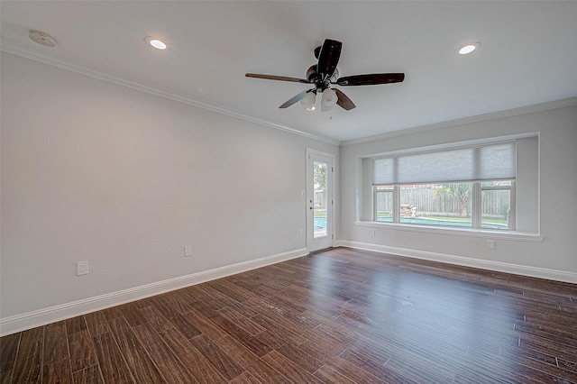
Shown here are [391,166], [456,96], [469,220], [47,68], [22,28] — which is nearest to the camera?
[22,28]

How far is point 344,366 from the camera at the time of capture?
66.9 inches

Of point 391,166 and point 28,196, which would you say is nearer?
point 28,196

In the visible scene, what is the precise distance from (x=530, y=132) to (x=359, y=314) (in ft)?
12.1

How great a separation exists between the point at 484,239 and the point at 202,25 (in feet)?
15.8

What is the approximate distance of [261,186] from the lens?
412 centimetres

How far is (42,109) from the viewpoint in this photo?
2.28 meters

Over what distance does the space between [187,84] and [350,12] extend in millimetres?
1970

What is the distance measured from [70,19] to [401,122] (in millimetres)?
4334

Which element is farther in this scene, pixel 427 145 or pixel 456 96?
pixel 427 145

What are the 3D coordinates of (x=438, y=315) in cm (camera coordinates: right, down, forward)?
(150, 123, 240)

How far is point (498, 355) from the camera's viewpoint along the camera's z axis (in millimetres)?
1803

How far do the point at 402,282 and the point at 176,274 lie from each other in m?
3.02

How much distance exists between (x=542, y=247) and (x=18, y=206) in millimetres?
6232

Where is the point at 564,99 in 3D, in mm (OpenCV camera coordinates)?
(3725, -1246, 3242)

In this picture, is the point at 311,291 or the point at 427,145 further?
the point at 427,145

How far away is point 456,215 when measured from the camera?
175 inches

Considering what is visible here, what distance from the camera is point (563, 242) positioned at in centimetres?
330

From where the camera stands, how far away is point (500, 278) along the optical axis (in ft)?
11.3

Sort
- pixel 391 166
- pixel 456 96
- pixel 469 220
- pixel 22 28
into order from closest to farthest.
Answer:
pixel 22 28 → pixel 456 96 → pixel 469 220 → pixel 391 166

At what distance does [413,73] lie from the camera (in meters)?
2.55

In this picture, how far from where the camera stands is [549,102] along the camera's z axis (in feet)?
11.0

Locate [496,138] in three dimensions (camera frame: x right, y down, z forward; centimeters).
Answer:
(331, -85, 383)
